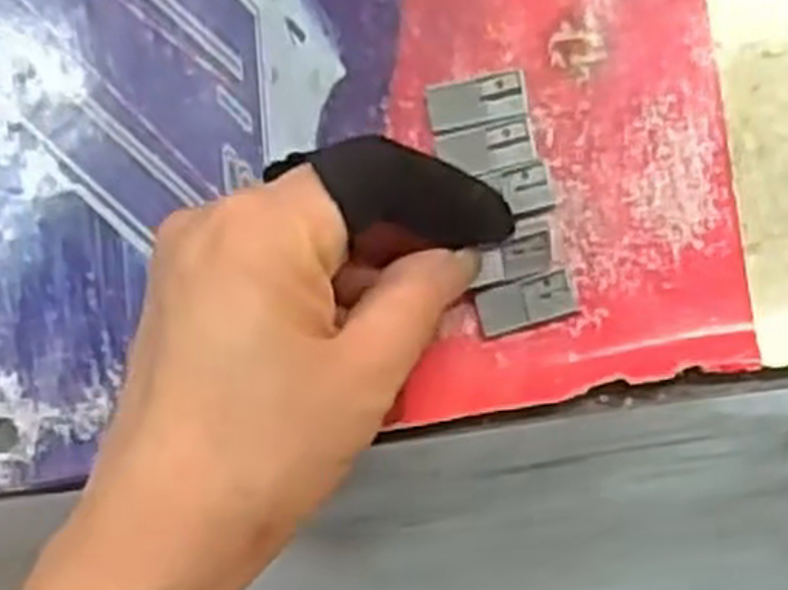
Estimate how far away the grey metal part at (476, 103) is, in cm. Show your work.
Edge pixels: (425, 113), (526, 92)
True size ≈ 2.9 cm
Size in pixels = √((526 − 425)² + (113 − 92)²) = 103 px
Focal length ≈ 1140 px
Depth = focal length × true size ÷ size in pixels = 1140 × 2.9 ÷ 103 = 32.1 cm
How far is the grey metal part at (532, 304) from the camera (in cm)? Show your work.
Edge pixels: (475, 316), (576, 290)
True size ≈ 3.0 cm
Size in pixels = √((576 − 475)² + (316 − 290)²) = 104 px
Depth = focal length × true size ÷ size in pixels = 1140 × 3.0 ÷ 104 = 32.9 cm
